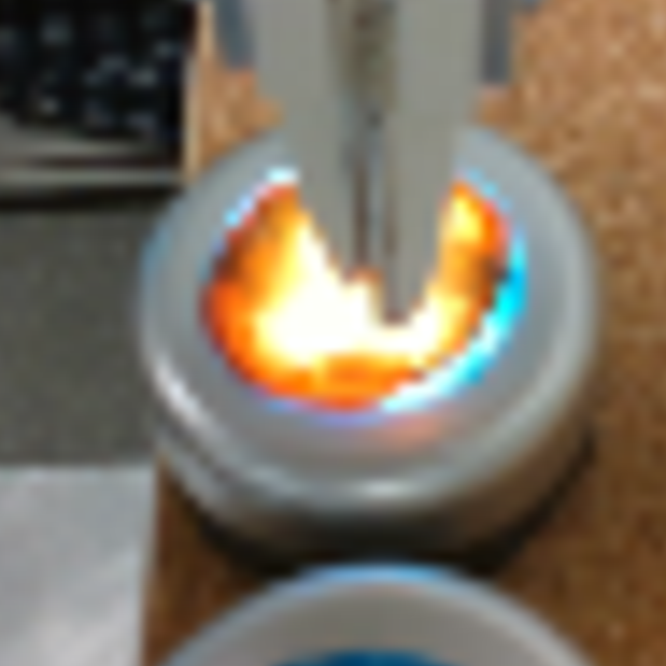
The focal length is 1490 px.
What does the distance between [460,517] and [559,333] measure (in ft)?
0.092

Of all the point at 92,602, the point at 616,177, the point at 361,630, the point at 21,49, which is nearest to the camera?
the point at 361,630

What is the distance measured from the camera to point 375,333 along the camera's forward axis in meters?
0.198

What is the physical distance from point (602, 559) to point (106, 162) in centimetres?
163.9

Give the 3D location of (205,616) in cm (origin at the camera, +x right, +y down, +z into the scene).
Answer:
(-1.9, 4.2, 22.5)

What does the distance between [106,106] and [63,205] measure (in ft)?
0.499

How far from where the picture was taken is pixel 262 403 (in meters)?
0.198

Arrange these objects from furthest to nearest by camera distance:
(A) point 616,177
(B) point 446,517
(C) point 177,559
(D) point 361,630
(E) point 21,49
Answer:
1. (E) point 21,49
2. (A) point 616,177
3. (C) point 177,559
4. (B) point 446,517
5. (D) point 361,630

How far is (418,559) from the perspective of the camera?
206 millimetres

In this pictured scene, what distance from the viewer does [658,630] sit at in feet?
0.711

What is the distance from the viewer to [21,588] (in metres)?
0.693

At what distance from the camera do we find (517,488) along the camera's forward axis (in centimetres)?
20.2

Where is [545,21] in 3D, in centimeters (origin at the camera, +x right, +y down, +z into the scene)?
(4.0, -5.9, 27.8)

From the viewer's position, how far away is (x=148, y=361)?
0.205m

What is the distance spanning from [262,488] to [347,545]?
1.4cm

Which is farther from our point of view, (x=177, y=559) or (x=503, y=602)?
(x=177, y=559)

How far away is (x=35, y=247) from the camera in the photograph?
1835mm

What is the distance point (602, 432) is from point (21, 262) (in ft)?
5.418

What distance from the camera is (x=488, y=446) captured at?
7.68 inches

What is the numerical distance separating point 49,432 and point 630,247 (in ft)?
4.938

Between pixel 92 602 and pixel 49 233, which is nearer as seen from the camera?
pixel 92 602

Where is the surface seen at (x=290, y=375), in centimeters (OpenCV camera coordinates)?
(-0.6, 0.6, 19.8)
